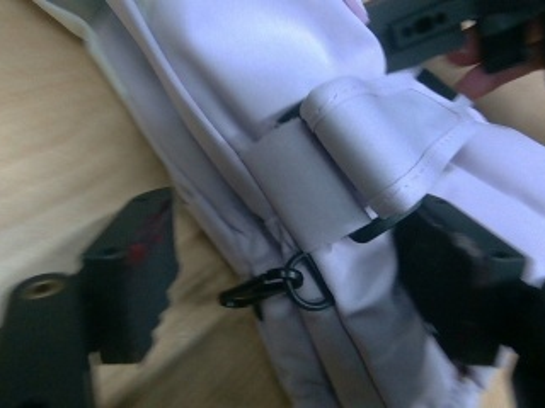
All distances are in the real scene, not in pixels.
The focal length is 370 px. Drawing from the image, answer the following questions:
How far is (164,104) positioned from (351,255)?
6.2cm

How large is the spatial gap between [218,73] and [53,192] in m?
0.06

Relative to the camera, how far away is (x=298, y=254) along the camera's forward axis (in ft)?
0.28

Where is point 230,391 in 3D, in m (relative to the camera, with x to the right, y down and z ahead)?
(-0.012, 0.052, 0.102)

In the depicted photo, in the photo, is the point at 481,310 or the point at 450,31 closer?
the point at 481,310

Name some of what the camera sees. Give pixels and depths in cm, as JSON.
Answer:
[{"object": "strap", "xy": [365, 145], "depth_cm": 7.7}]

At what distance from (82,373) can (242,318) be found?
66mm

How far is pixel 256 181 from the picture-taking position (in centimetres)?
8.7

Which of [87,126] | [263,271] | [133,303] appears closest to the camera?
[133,303]

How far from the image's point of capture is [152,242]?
0.08 meters

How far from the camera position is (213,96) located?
0.286ft

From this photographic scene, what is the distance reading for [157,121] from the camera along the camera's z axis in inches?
3.96

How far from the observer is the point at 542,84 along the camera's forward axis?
27.2 centimetres

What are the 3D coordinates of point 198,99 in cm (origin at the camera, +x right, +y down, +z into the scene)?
(-1.8, -2.5, 8.8)

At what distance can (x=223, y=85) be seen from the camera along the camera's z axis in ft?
0.28

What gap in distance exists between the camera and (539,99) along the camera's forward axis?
0.26 metres

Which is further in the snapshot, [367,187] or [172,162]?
[172,162]

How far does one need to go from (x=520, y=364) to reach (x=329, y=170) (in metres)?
0.05
